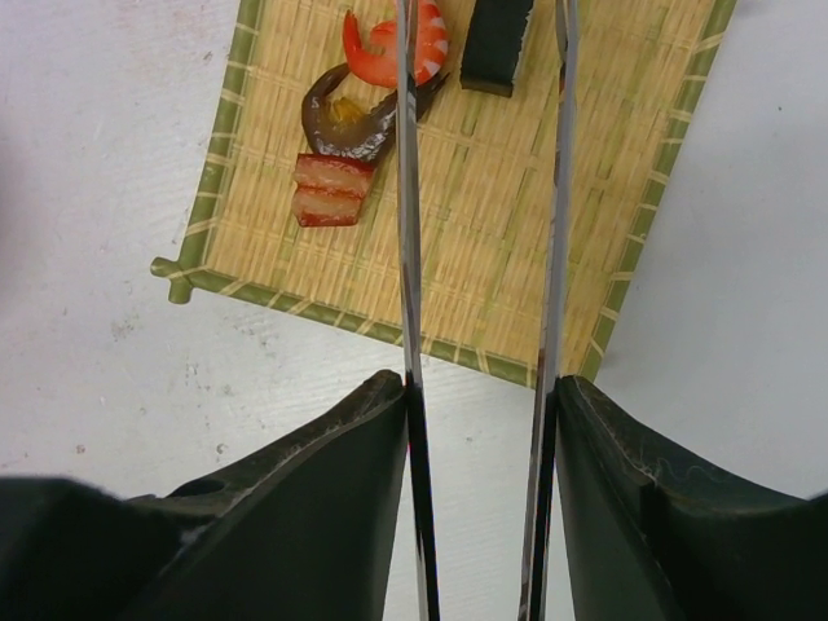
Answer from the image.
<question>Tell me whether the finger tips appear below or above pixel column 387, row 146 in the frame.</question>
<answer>Below.</answer>
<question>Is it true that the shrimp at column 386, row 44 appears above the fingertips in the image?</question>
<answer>Yes.</answer>
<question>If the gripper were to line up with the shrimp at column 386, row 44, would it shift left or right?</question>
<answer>Left.</answer>
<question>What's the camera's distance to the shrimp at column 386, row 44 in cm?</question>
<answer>24.5 cm.</answer>
